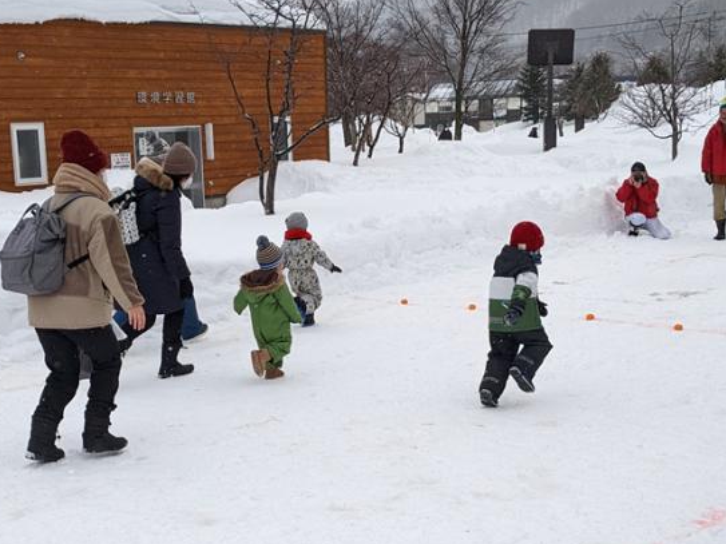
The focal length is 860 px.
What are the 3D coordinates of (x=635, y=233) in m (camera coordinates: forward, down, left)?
(13.34, -0.60, -4.22)

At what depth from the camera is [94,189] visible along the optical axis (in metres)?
4.94

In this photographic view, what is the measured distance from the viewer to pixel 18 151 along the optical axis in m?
16.5

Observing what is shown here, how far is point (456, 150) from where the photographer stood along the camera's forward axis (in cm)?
2294

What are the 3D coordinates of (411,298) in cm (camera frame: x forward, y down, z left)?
(966, 30, -54)

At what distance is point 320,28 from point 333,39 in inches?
261

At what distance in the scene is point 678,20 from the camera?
24429 millimetres

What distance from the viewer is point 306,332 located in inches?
327

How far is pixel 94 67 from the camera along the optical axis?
56.9ft

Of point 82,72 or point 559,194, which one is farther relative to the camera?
point 82,72

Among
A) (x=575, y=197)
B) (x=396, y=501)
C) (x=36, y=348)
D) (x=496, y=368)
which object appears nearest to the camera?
(x=396, y=501)

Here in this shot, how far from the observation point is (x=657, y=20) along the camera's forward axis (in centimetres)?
2330

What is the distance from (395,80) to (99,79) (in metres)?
13.0

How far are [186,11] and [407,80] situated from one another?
12.1 metres

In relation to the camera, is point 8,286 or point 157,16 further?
point 157,16

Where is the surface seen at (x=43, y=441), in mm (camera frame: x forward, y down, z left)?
(4901, 966, 1818)

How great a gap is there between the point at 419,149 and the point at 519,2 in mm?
13482

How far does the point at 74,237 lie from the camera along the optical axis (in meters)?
4.78

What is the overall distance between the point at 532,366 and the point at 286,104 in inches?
360

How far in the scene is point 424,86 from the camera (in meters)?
37.5

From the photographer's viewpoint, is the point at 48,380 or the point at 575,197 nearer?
the point at 48,380

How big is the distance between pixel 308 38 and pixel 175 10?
12.0 feet

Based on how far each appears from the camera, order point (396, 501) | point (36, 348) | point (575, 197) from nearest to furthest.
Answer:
point (396, 501) → point (36, 348) → point (575, 197)
